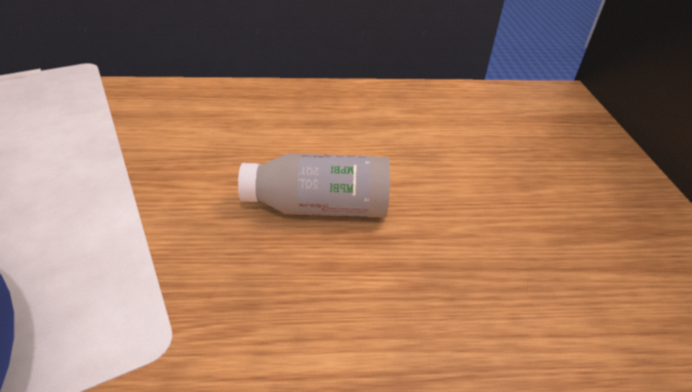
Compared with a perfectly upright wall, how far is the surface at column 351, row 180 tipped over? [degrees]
49
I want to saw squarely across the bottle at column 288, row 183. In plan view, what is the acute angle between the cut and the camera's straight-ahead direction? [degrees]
1
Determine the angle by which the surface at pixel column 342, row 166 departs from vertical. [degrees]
79
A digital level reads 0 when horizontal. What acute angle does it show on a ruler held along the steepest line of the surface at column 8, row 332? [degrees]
28
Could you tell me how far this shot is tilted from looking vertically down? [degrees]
49
